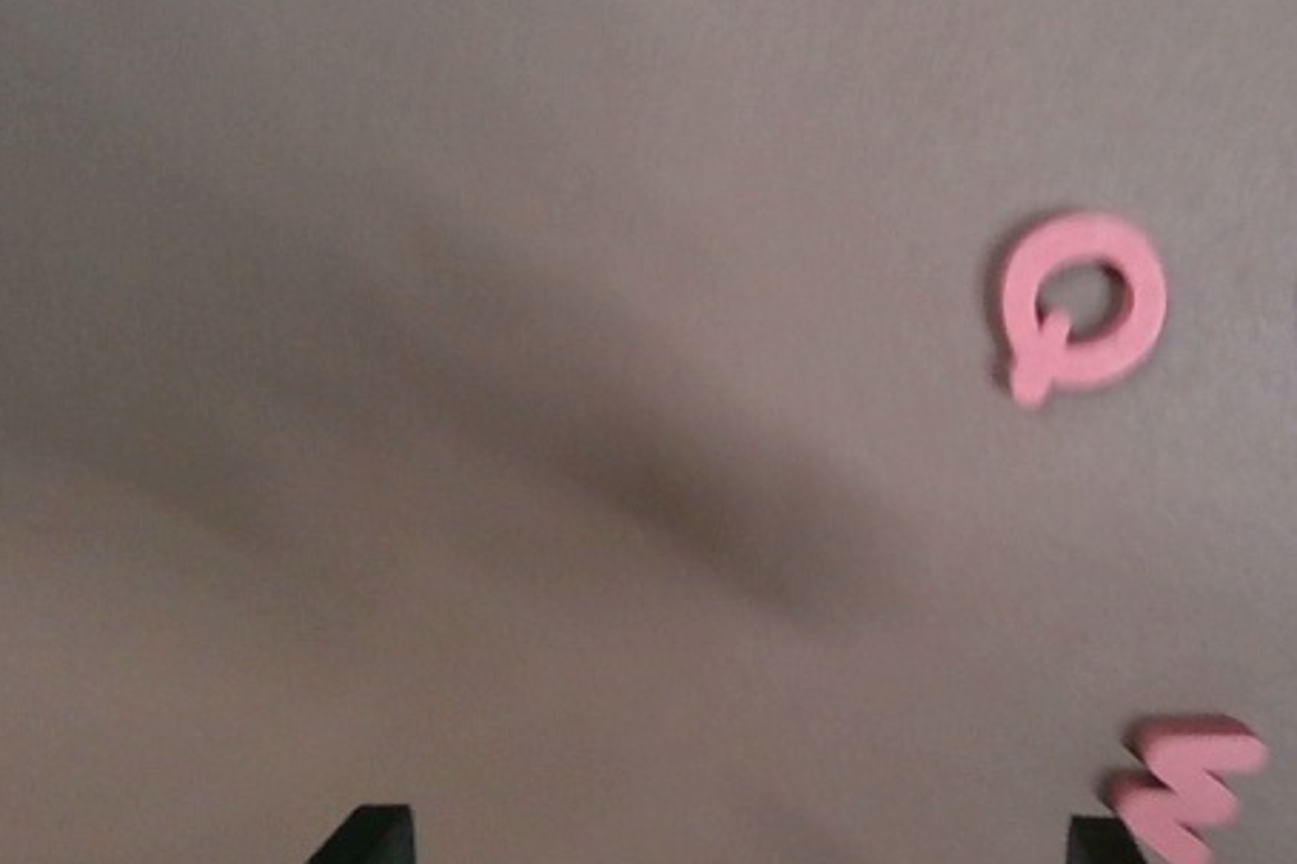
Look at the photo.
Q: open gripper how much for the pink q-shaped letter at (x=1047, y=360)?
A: 0.032 meters
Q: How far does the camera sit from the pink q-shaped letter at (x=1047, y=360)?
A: 0.217 meters
